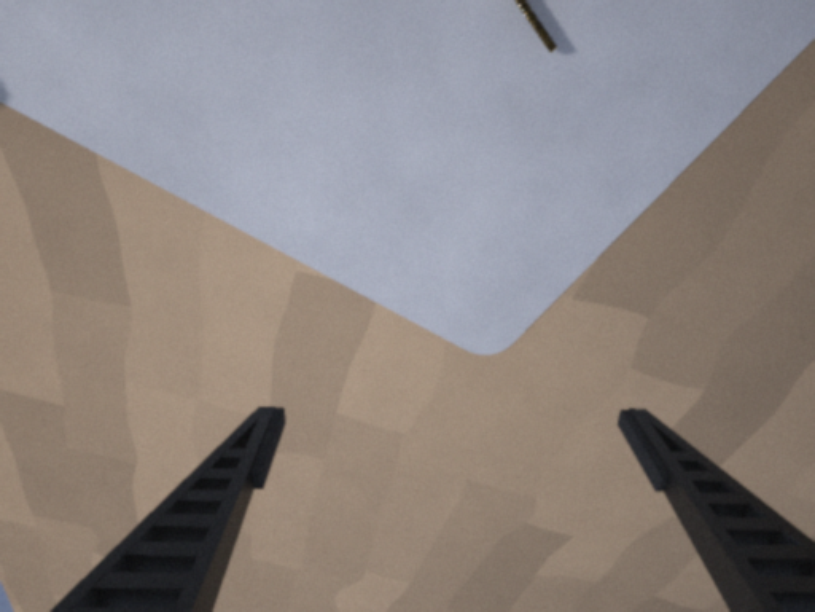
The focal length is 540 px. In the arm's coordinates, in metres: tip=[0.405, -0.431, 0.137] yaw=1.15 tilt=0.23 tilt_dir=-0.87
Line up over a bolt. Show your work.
Bolt: at (537, 24)
Where the gripper would land: (461, 208)
Gap right in the image: about 0.018 m
Gap up in the image: about 0.063 m
Image right, in the arm's axes = (cos(yaw), sin(yaw)) = (cos(1.15), sin(1.15)) = (0.408, 0.913)
Image up, in the arm's axes = (-sin(yaw), cos(yaw)) = (-0.913, 0.408)
Move = gap right * image right + gap up * image up = 0.018 * (0.408, 0.913) + 0.063 * (-0.913, 0.408) = (-0.050, 0.042) m
Goal = tip + move = (0.405, -0.431) + (-0.050, 0.042) = (0.355, -0.389) m
Length of the move = sqrt((-0.050)^2 + 0.042^2) = 0.065 m
Already lined up (within 0.02 m)? 0.065 >= 0.02, so no
